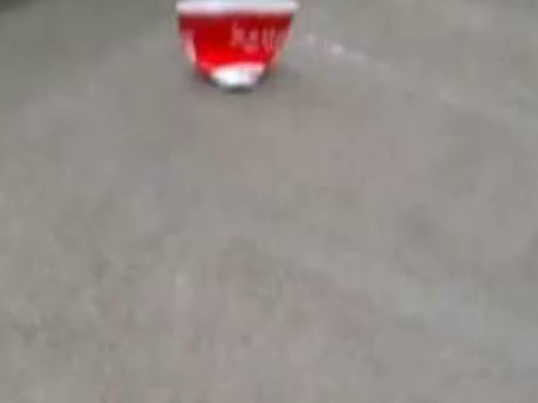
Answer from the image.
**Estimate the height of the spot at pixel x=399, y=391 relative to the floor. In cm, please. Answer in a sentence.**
It's 0.0 cm up.

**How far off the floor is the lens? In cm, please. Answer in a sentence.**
The camera is at 39.1 cm.

